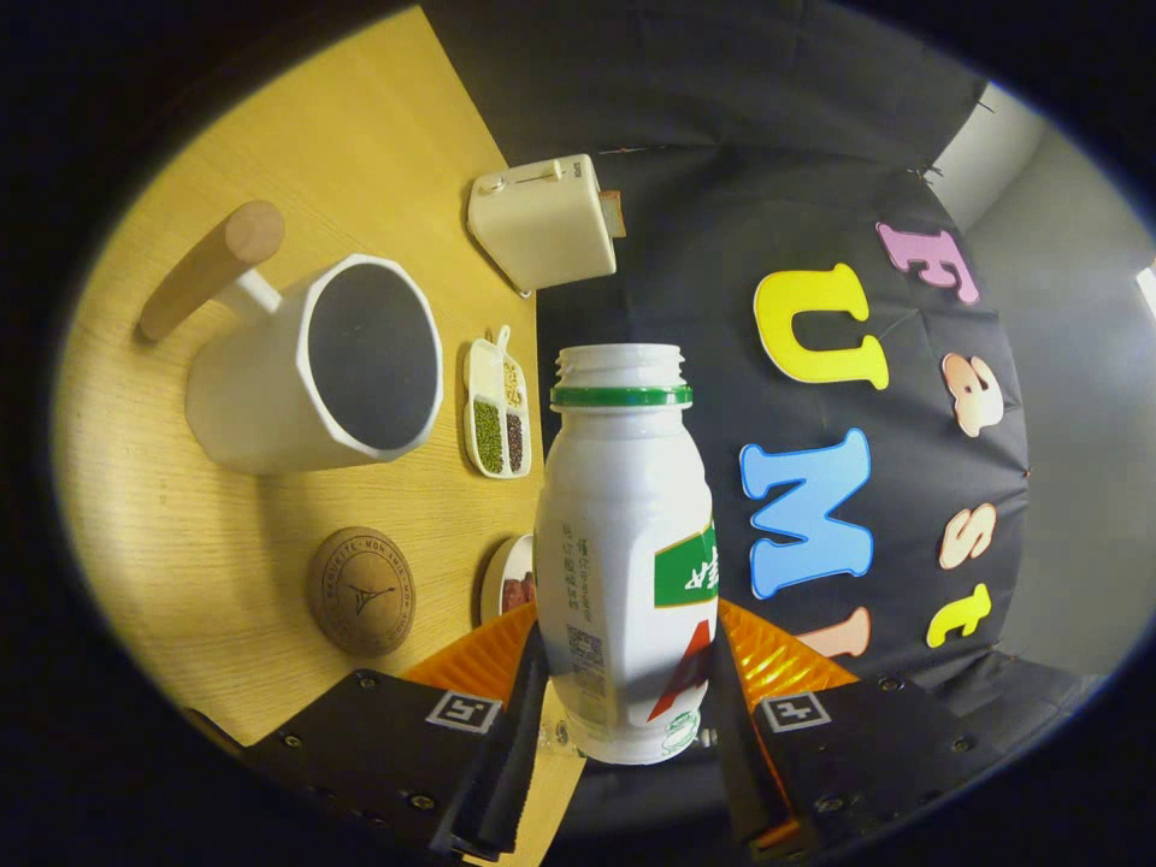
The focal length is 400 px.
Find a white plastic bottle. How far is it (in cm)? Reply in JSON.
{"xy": [623, 519], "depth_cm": 9.0}
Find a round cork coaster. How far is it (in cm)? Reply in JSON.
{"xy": [361, 597], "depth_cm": 18.6}
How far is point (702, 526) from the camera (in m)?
0.100
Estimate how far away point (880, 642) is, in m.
0.673
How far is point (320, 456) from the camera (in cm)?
10.7
